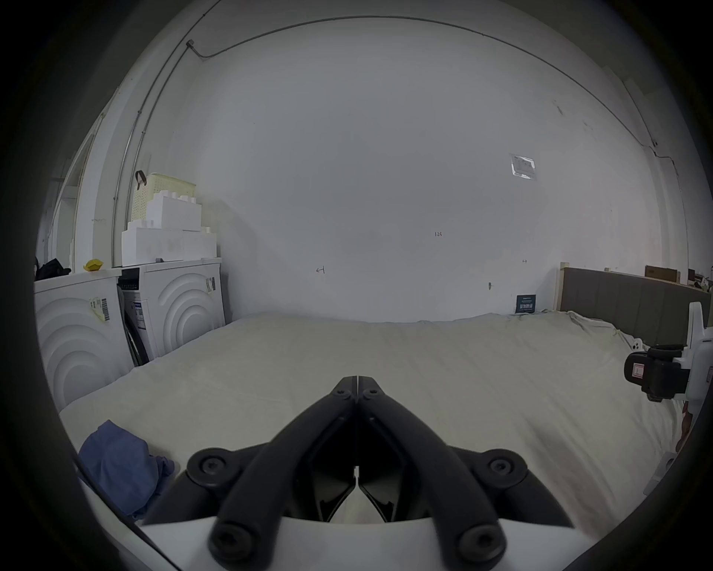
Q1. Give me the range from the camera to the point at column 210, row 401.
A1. Its depth is about 36.5 centimetres.

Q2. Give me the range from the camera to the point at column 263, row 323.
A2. Its depth is about 95.4 centimetres.

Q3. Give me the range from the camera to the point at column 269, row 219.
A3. Its depth is about 111.0 centimetres.

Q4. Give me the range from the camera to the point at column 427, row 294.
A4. Its depth is about 110.5 centimetres.

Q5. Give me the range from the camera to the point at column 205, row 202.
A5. Its depth is about 111.8 centimetres.

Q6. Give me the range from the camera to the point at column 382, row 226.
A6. Its depth is about 107.6 centimetres.

